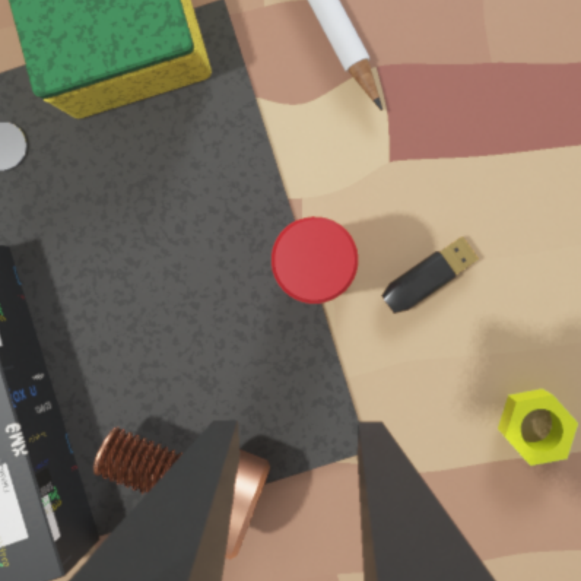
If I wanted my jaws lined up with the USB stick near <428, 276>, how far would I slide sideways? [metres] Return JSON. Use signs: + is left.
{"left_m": -0.049}
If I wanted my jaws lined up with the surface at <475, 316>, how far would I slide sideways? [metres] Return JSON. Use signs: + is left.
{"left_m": -0.071}
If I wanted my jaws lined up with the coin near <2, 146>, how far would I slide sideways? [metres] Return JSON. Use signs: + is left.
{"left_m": 0.140}
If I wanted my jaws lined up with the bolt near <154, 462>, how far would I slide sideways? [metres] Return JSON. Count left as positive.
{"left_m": 0.061}
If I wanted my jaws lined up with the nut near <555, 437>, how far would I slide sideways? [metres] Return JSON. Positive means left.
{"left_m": -0.101}
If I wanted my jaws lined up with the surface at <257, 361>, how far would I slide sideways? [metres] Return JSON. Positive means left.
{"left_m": 0.023}
